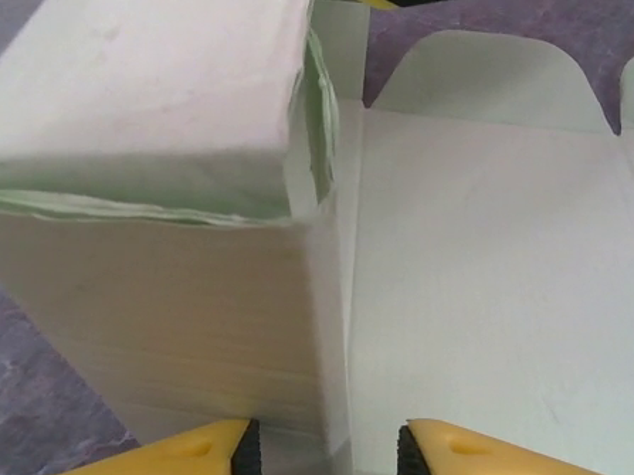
The scene depth at point (x=473, y=465) is 2.8 inches.
Measured from the camera, point (x=603, y=263) is 7.1 inches away.
Of the two, point (x=155, y=177) and point (x=538, y=143), the one nearest the camera is point (x=155, y=177).
Point (x=217, y=288) is at a depth of 2.6 inches.
The distance between the lens and point (x=543, y=445) is 5.6 inches.
Point (x=119, y=272) lies at roughly 2.6 inches from the camera.
